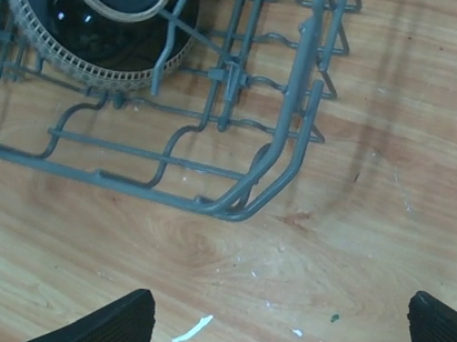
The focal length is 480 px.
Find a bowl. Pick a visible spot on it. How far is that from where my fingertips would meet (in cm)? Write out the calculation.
Where the fingertips would meet: at (280, 301), depth ≈ 14.9 cm
Bowl: at (92, 23), depth ≈ 25.2 cm
Ahead = object depth − fingertip depth = 25.2 − 14.9 = 10.3 cm
Right of the fingertips ≈ -10.4 cm
Down from the fingertips ≈ -13.3 cm
Total distance = √(ahead² + right² + down²) = √(10.3² + (-10.4)² + (-13.3)²) = 19.8 cm
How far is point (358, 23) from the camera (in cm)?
30.4
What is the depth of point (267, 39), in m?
0.318
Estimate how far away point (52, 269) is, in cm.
34.8
